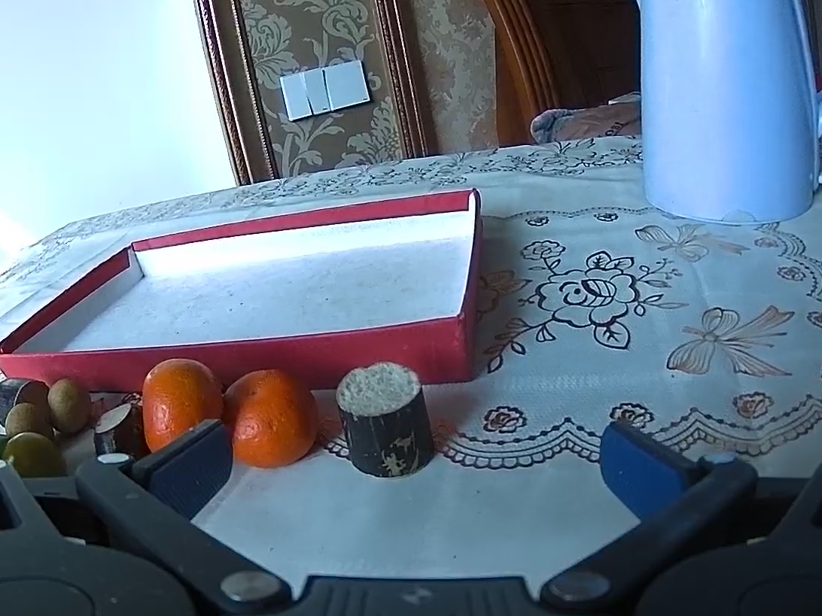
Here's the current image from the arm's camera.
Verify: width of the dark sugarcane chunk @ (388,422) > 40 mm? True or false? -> false
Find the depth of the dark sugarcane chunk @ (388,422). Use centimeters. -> 17.0 cm
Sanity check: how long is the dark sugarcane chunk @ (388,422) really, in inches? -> 1.5 in
